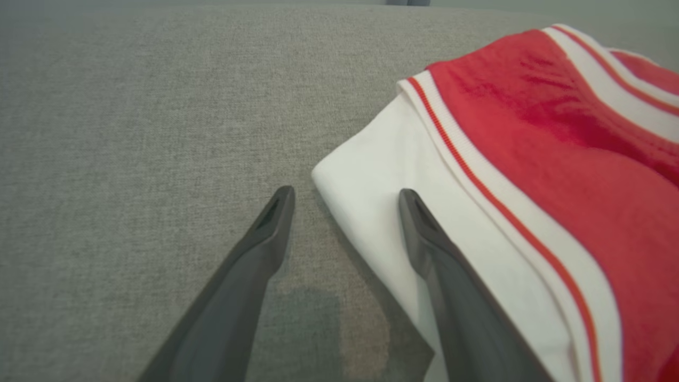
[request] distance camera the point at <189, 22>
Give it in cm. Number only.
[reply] 16.7
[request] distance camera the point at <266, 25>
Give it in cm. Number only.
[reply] 17.0
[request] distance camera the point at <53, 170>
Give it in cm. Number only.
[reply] 11.0
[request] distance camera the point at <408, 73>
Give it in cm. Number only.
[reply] 15.4
